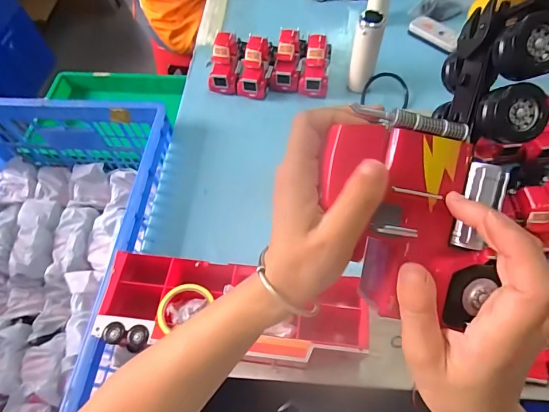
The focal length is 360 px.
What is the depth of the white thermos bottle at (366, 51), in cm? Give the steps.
Opposite edges: (377, 0), (354, 92)
Actual size ≈ 23.9 cm
Size in pixels = √((377 - 354)² + (92 - 0)²) = 95 px
Depth = focal length × actual size / size in pixels = 360 × 23.9 / 95 = 90.6 cm
